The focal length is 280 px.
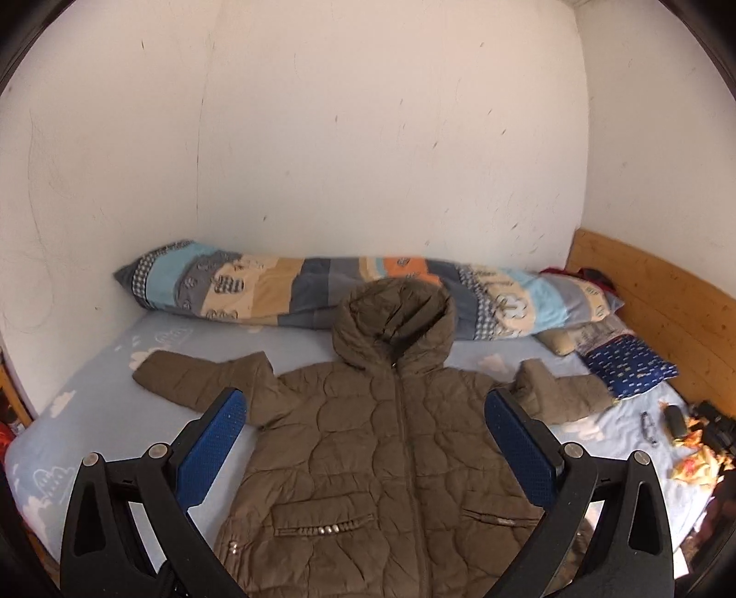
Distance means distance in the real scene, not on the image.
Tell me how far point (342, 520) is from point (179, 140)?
1.291m

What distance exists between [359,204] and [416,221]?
0.254 metres

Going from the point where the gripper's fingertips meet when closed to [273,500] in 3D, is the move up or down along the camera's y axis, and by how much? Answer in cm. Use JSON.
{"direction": "down", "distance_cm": 23.6}

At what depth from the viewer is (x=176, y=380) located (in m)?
0.516

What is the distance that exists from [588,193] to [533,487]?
1641 millimetres

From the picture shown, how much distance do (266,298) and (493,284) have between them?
73.9cm

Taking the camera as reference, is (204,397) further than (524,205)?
No

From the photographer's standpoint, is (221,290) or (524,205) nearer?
(221,290)

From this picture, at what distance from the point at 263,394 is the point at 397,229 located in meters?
0.913

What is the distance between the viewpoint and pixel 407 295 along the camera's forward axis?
662 millimetres

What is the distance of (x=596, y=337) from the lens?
757 mm

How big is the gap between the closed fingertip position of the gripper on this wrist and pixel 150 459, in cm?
9.9

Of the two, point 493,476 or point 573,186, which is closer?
point 493,476

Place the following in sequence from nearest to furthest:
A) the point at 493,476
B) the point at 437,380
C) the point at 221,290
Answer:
the point at 493,476
the point at 437,380
the point at 221,290

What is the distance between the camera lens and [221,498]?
1.053 ft

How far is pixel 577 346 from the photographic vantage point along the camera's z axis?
31.18 inches

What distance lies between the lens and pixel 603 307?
2.522 ft

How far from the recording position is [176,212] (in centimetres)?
93.8

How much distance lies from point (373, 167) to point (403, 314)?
70.6 centimetres

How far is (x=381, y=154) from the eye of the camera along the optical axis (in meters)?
1.052

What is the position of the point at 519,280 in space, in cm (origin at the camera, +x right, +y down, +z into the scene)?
(53.9, -9.3, 91.6)

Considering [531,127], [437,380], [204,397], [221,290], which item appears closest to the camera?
[204,397]

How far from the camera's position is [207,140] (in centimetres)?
96.1

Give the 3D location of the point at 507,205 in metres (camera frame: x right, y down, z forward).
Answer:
(0.637, -0.461, 1.139)

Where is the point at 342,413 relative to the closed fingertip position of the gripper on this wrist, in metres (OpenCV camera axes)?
(-0.048, 0.161, 0.364)

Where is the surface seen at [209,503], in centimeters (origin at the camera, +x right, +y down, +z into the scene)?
(-24.2, 30.1, 30.6)

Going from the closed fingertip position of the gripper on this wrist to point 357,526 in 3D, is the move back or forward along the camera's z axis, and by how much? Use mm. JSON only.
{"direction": "forward", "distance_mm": 163}
